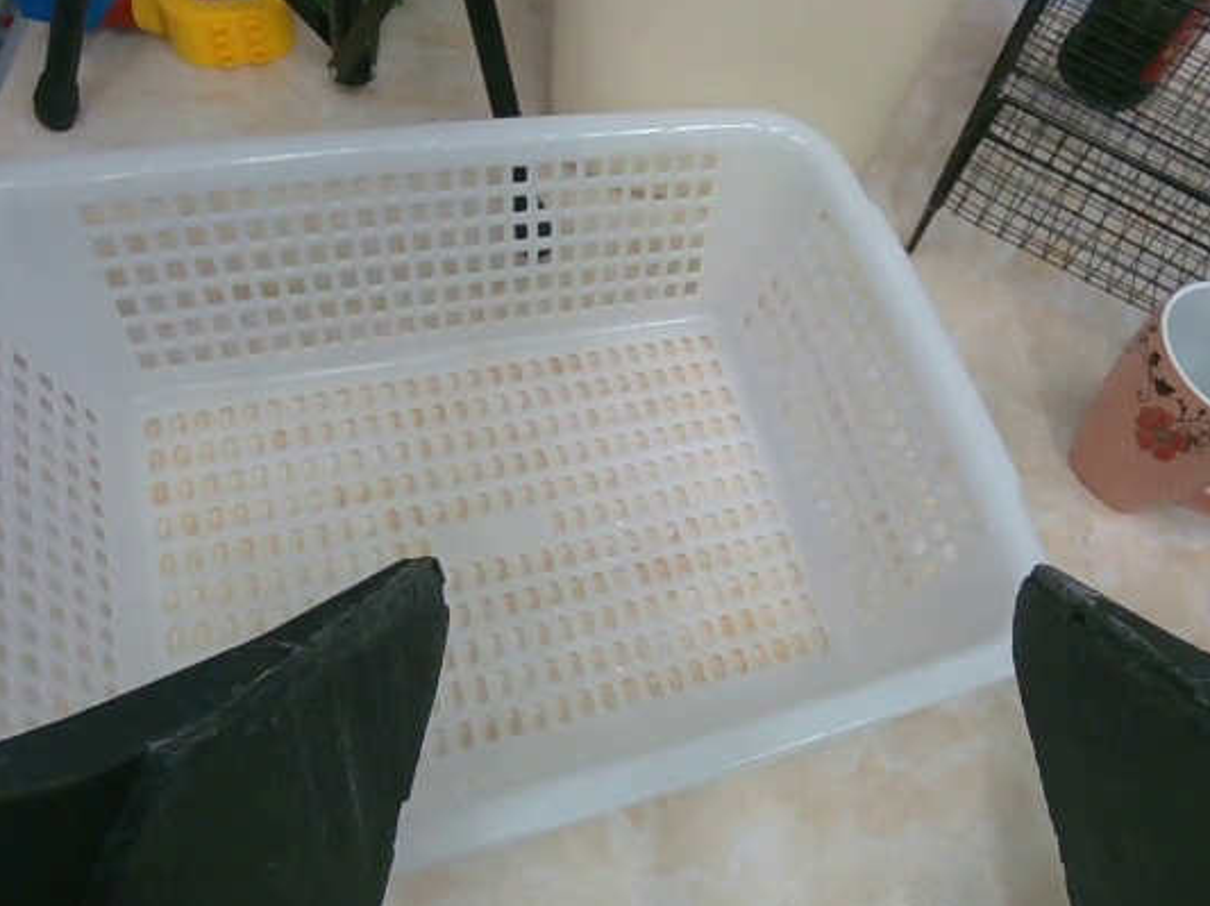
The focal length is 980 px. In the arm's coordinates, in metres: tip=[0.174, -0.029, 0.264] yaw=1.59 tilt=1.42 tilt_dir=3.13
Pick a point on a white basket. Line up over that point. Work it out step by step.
White basket: at (532, 348)
Spot straight below the gripper: (607, 810)
Offset right in the picture ≈ -0.040 m
Offset up in the picture ≈ 0.226 m
Picture right, in the arm's axes = (cos(yaw), sin(yaw)) = (cos(1.59), sin(1.59)) = (-0.019, 1.000)
Picture up, in the arm's axes = (-sin(yaw), cos(yaw)) = (-1.000, -0.019)
Move = offset right × picture right + offset up × picture up = -0.040 × (-0.019, 1.000) + 0.226 × (-1.000, -0.019) = (-0.225, -0.044) m
Target = tip + move = (0.174, -0.029) + (-0.225, -0.044) = (-0.051, -0.073) m
Distance to move = √((-0.225)² + (-0.044)²) = 0.229 m
Lined up to begin with (within 0.02 m)? 0.229 ≥ 0.02, so no
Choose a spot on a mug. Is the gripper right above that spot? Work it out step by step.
Mug: at (1195, 439)
Spot straight below the gripper: (607, 810)
Offset right in the picture ≈ 0.246 m
Offset up in the picture ≈ 0.167 m
Picture right, in the arm's axes = (cos(yaw), sin(yaw)) = (cos(1.59), sin(1.59)) = (-0.019, 1.000)
Picture up, in the arm's axes = (-sin(yaw), cos(yaw)) = (-1.000, -0.019)
Move = offset right × picture right + offset up × picture up = 0.246 × (-0.019, 1.000) + 0.167 × (-1.000, -0.019) = (-0.172, 0.243) m
Target = tip + move = (0.174, -0.029) + (-0.172, 0.243) = (0.002, 0.214) m
Distance to move = √((-0.172)² + 0.243²) = 0.298 m
Lined up (within 0.02 m)? 0.298 ≥ 0.02, so no
